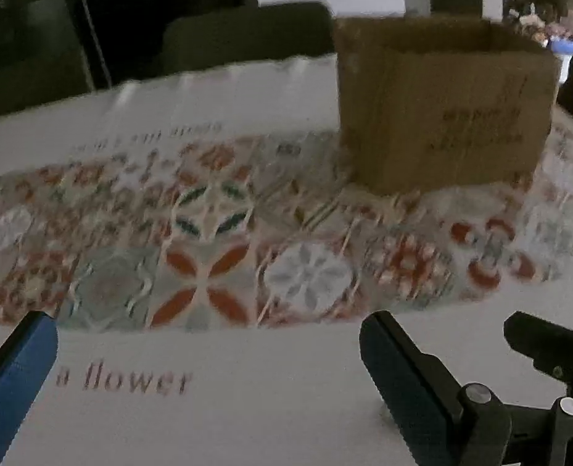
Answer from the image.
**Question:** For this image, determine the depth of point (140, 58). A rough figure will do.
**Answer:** The camera is 1493 mm from point (140, 58).

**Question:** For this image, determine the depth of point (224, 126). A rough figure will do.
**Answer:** The camera is 524 mm from point (224, 126).

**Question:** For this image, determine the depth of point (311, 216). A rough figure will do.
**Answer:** The camera is 376 mm from point (311, 216).

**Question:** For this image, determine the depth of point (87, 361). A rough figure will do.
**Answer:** The camera is 266 mm from point (87, 361).

